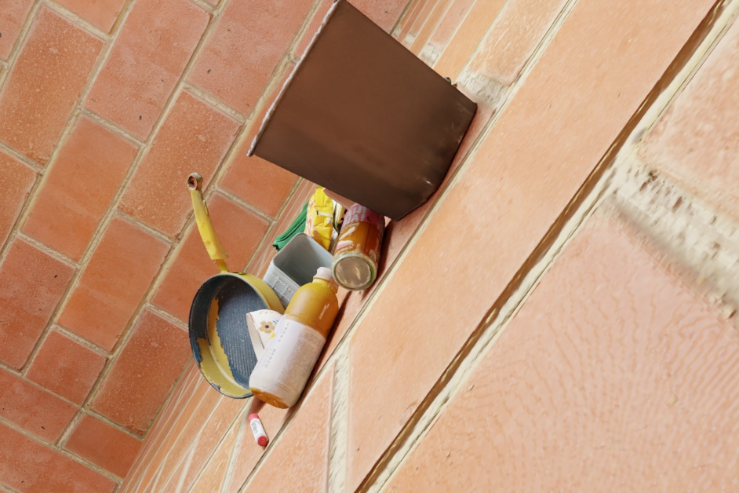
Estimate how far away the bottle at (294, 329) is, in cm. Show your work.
Opposite edges: (331, 272), (266, 403)
Physical size: about 19.1 cm
Apparent size = sqrt((331 - 266)^2 + (403 - 272)^2) = 146 px
Focal length: about 720 px
Distance = focal length * physical size / apparent size = 720 * 19.1 / 146 = 94.2 cm
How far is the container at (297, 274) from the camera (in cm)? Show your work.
Opposite edges: (271, 288), (320, 245)
Physical size: about 10.5 cm
Apparent size = sqrt((320 - 271)^2 + (288 - 245)^2) = 65 px
Distance = focal length * physical size / apparent size = 720 * 10.5 / 65 = 116.3 cm
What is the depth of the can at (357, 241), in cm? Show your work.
Opposite edges: (365, 206), (350, 290)
Physical size: about 11.1 cm
Apparent size = sqrt((365 - 350)^2 + (290 - 206)^2) = 85 px
Distance = focal length * physical size / apparent size = 720 * 11.1 / 85 = 94.0 cm
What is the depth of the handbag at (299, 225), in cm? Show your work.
Opposite edges: (326, 194), (277, 251)
Physical size: about 14.1 cm
Apparent size = sqrt((326 - 277)^2 + (251 - 194)^2) = 75 px
Distance = focal length * physical size / apparent size = 720 * 14.1 / 75 = 135.4 cm
